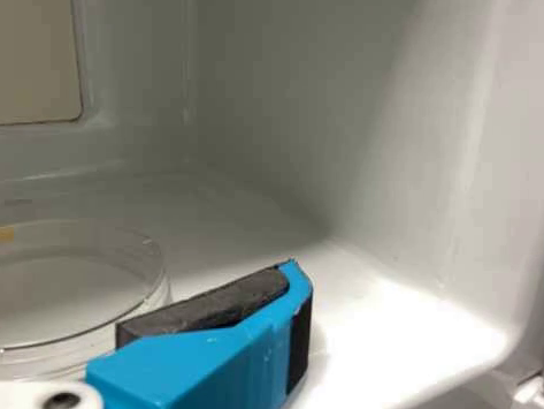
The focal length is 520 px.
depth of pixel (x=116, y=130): 14.4 inches
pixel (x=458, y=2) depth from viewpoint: 7.1 inches
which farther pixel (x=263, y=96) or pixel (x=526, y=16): pixel (x=263, y=96)
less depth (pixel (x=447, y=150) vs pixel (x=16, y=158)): pixel (x=447, y=150)
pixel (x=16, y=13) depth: 12.3 inches
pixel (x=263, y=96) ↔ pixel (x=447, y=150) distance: 5.4 inches
